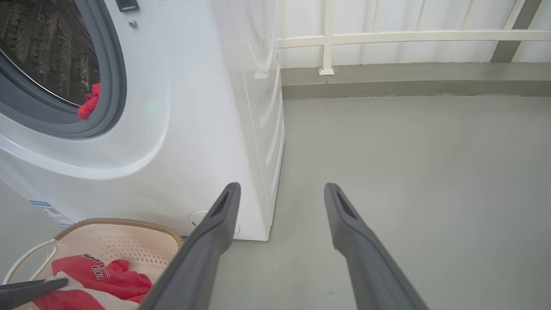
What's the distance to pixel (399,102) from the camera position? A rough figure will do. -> 0.85 m
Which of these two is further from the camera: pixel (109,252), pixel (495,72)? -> Pixel (495,72)
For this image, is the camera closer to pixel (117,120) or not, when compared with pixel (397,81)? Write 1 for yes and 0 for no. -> 1
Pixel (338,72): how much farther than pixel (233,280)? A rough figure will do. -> 0.59 m
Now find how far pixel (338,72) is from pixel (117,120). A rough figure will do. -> 0.95 m
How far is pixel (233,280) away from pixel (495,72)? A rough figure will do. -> 1.27 m
